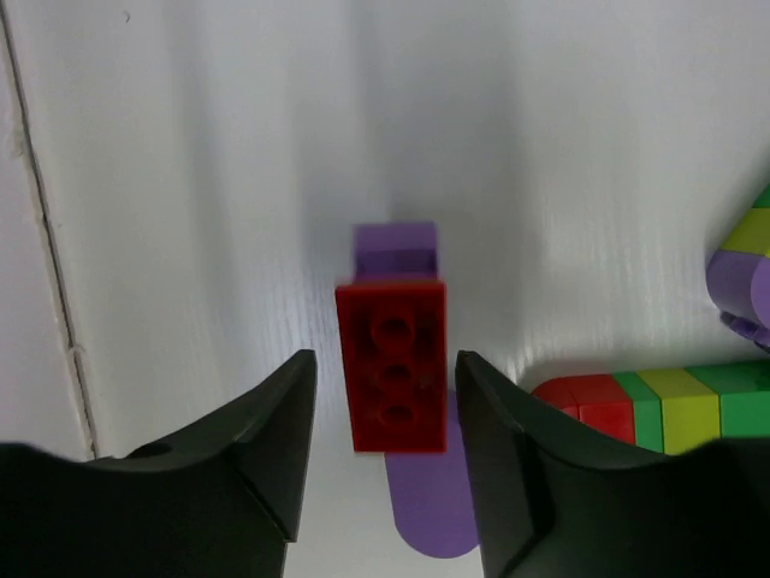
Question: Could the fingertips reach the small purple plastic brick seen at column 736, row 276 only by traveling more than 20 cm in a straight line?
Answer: No.

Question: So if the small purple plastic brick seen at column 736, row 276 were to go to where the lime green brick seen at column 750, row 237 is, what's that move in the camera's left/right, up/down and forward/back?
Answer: 0.7 cm right, 1.4 cm up and 0.3 cm forward.

